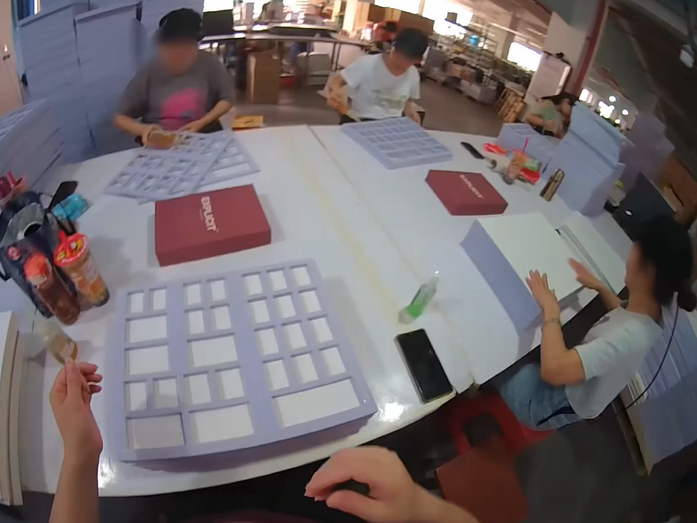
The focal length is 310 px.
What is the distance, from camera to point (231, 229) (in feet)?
2.425

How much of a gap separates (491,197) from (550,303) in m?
0.583

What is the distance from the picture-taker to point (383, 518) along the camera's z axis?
0.205m

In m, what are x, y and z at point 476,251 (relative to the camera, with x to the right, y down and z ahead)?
(0.418, -0.031, 0.933)

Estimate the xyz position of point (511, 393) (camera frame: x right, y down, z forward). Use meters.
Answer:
(0.565, 0.440, 0.860)

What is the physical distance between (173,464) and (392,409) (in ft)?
1.378

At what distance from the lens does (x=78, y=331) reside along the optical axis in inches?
19.11

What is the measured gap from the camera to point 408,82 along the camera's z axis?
5.089ft

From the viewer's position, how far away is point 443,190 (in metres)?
1.132

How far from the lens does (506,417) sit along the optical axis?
962 millimetres

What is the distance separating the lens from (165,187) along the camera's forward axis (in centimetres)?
87.6

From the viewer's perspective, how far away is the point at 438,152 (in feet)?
4.466

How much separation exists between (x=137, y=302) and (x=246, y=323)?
228 millimetres

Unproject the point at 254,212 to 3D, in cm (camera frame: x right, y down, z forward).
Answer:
(-25.2, -13.4, 79.3)

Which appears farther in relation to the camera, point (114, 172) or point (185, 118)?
point (185, 118)

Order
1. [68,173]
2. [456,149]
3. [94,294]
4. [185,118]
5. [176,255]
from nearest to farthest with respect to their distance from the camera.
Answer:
1. [94,294]
2. [176,255]
3. [68,173]
4. [185,118]
5. [456,149]

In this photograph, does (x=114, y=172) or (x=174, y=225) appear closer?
(x=174, y=225)

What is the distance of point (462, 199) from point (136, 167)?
125.7 centimetres

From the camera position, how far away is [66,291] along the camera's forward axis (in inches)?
19.30

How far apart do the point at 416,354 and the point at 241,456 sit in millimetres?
419

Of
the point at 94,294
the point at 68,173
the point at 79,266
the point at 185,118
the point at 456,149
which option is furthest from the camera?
the point at 456,149

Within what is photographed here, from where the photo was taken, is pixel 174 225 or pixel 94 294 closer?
pixel 94 294

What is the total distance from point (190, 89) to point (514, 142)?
2.034 m
